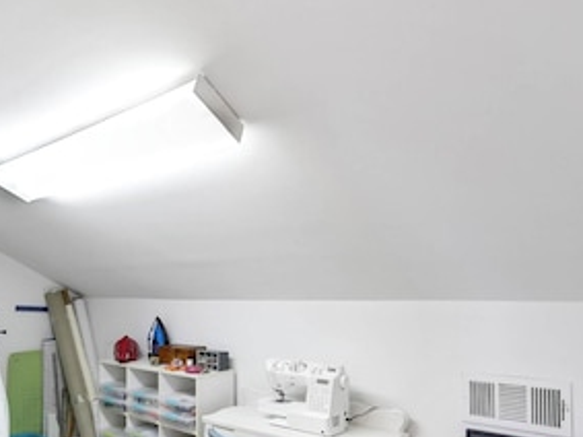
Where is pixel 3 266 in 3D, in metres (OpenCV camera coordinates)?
(-2.17, 0.36, 3.49)

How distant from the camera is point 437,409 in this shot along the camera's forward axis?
2.33 meters

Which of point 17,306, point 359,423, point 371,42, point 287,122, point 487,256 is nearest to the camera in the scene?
point 371,42

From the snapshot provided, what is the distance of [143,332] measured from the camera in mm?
3498

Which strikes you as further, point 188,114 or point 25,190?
point 25,190

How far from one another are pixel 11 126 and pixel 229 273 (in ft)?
4.24

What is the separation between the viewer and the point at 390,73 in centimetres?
145

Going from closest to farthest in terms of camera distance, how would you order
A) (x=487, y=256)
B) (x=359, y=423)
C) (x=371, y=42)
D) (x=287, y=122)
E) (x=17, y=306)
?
1. (x=371, y=42)
2. (x=287, y=122)
3. (x=487, y=256)
4. (x=359, y=423)
5. (x=17, y=306)

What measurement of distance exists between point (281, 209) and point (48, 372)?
107 inches

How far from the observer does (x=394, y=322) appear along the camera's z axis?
2.50 meters

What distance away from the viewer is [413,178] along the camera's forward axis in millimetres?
1760

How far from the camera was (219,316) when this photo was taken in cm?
314

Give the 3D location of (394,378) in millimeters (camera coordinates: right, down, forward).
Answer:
(484, 796, 2464)

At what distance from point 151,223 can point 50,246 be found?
110cm

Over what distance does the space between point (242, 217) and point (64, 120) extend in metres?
0.81

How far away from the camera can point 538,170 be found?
1.63 m

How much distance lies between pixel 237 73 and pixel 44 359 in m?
3.13

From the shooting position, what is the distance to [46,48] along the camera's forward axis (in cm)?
159

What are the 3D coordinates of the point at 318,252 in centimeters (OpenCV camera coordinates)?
(10, 17, 231)

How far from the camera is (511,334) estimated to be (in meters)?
2.22

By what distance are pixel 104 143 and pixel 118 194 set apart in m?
0.53

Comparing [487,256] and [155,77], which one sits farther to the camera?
[487,256]

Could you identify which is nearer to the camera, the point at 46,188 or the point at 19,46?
the point at 19,46
